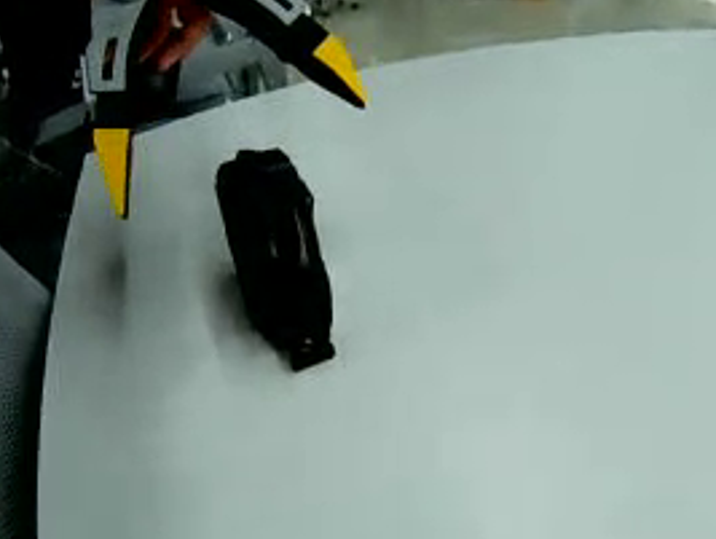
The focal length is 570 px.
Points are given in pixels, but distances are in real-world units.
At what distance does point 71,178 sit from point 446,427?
40.70 inches

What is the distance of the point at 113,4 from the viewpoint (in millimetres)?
279

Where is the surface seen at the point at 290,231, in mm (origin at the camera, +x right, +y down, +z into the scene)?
(-34, -19, 287)

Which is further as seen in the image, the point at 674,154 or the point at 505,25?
the point at 505,25

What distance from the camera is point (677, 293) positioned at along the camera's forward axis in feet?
0.937

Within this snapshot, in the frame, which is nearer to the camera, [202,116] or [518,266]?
[518,266]

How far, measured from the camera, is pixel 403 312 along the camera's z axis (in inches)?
11.99

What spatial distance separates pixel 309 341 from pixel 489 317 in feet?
0.310

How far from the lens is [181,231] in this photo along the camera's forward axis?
1.321ft

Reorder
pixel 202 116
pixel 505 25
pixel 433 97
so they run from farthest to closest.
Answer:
1. pixel 505 25
2. pixel 202 116
3. pixel 433 97

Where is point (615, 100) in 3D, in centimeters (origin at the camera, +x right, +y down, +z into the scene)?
(24.6, -16.8, 49.6)

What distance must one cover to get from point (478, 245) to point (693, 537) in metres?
0.211

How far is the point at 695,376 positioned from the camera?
240mm

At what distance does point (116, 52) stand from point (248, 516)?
0.817ft

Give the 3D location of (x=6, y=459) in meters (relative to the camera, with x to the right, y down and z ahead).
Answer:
(-0.209, 0.106, 0.273)

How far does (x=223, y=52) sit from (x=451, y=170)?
92.0 cm

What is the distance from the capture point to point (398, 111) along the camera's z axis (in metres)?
0.514

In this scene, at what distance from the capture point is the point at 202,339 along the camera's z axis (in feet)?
1.018

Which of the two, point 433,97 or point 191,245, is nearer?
point 191,245

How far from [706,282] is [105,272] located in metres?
0.394

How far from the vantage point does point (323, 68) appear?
0.318 m

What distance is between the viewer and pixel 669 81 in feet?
1.741

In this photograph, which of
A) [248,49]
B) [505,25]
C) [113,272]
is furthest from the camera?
[505,25]
